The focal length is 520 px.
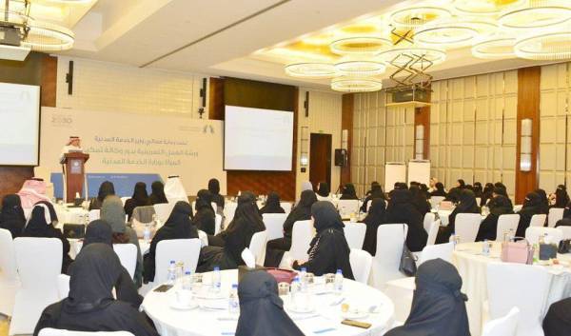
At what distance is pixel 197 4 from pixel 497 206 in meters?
5.54

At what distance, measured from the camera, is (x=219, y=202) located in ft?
29.2

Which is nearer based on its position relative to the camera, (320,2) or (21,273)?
(21,273)

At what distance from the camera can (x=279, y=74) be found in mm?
14984

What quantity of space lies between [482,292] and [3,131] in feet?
34.5

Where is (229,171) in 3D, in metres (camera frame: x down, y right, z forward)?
(0.11, -1.62, 15.29)

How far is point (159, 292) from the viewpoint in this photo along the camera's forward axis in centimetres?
359

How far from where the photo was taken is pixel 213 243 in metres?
6.33

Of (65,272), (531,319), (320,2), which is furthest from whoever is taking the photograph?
(320,2)

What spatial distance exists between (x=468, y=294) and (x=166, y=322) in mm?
3266

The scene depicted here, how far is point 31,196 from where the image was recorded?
7973 millimetres

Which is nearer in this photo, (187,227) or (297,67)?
(187,227)

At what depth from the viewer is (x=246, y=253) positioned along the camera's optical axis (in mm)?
3461

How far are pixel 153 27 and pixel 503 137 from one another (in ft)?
30.3

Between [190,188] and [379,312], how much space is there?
1148 cm

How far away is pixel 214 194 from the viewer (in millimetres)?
9234

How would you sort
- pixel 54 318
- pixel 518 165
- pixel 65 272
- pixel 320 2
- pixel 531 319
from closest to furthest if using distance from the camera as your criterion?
pixel 54 318
pixel 531 319
pixel 65 272
pixel 320 2
pixel 518 165

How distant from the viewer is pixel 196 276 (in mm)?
3818

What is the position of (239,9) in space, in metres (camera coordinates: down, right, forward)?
(-2.52, -0.74, 8.36)

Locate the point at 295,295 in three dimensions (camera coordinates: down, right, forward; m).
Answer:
(0.79, 0.06, 3.25)

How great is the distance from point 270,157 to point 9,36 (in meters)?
9.21

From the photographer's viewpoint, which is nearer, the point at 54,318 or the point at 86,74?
the point at 54,318

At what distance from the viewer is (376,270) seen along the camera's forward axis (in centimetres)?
613
